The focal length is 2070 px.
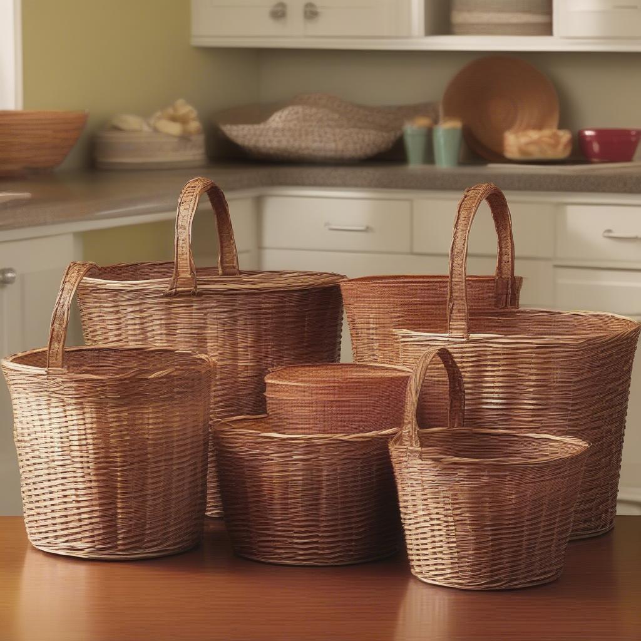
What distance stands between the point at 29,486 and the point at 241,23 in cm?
497

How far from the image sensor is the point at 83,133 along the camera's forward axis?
5.87 metres

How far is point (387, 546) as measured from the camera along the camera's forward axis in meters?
1.54

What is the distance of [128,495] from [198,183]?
1.11 feet

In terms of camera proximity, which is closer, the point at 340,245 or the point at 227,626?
the point at 227,626

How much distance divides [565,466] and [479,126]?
504 cm

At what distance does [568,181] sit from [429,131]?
50.5 inches

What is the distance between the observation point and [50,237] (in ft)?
13.0

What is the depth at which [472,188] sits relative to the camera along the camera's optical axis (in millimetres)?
1615

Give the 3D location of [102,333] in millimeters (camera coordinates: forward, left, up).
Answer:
(1859, 196, -12)

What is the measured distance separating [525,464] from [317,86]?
568 centimetres

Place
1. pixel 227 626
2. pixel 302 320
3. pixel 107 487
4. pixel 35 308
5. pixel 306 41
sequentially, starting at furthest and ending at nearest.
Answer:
pixel 306 41 > pixel 35 308 > pixel 302 320 > pixel 107 487 > pixel 227 626

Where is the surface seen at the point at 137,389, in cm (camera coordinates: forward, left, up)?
(145, 13, -5)

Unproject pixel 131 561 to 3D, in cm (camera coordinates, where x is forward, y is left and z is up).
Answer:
(151, 14, -18)

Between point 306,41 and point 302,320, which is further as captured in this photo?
point 306,41

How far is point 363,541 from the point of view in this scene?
151cm

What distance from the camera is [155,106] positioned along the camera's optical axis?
631 centimetres

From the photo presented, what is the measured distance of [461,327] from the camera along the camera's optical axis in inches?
62.0

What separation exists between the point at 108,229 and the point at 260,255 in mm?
1076

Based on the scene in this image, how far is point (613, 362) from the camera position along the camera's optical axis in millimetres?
1637

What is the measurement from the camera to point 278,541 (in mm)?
1497

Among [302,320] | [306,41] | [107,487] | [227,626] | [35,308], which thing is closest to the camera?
[227,626]

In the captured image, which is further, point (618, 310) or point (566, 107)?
point (566, 107)
